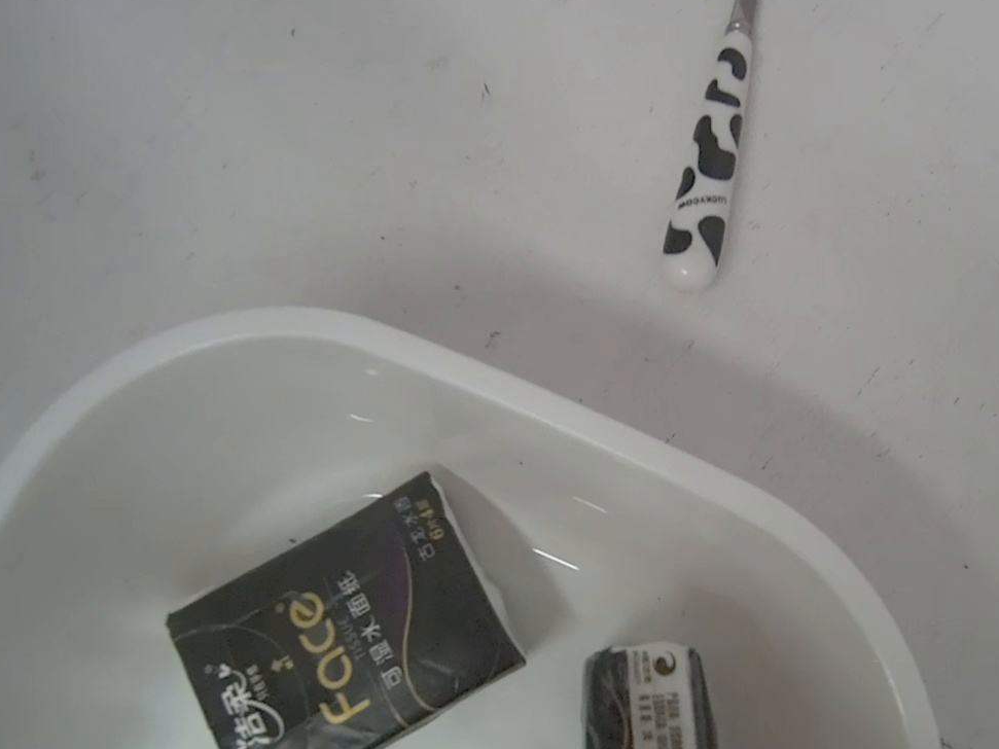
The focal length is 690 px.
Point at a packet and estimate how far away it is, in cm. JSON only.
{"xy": [328, 648], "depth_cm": 14.9}
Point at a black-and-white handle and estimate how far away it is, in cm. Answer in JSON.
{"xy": [699, 220], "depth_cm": 19.6}
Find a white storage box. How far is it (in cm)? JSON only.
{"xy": [27, 735], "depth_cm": 14.4}
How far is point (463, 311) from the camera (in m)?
0.193
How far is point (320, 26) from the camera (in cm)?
21.2
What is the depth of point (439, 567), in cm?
15.4
